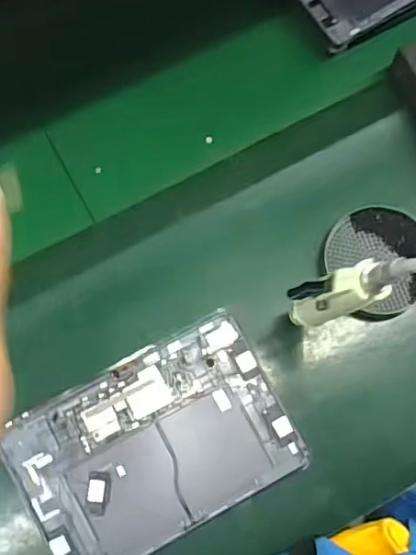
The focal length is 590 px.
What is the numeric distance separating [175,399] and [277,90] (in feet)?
1.182

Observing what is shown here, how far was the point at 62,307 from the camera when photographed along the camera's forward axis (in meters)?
0.589

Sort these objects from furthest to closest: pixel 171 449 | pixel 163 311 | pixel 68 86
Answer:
1. pixel 68 86
2. pixel 163 311
3. pixel 171 449

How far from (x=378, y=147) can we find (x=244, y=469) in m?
0.372

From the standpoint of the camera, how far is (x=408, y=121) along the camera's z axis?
667 mm

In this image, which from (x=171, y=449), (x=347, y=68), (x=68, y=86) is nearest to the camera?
(x=171, y=449)

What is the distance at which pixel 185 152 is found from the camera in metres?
0.673

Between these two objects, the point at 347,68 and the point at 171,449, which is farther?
the point at 347,68

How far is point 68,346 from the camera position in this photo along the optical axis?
59.1 centimetres

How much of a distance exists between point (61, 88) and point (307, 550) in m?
0.627

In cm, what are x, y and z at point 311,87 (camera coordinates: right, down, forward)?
(11.4, -20.3, 67.7)

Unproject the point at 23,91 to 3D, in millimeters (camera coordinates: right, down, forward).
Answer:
(-230, -227, 769)

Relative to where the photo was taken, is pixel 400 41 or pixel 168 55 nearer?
pixel 400 41

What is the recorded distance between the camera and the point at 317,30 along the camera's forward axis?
692 millimetres

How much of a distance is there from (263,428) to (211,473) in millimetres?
66

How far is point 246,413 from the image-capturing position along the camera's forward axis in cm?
55.5

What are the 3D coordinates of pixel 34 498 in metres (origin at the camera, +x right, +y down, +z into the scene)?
(-0.162, 0.206, 0.524)

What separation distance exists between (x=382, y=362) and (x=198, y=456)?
0.212 meters

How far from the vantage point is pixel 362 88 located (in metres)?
0.672

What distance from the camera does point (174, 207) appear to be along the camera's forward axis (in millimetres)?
600

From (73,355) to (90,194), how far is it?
0.177m

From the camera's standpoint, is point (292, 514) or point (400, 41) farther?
point (400, 41)

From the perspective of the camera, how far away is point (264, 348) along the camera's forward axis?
605 mm
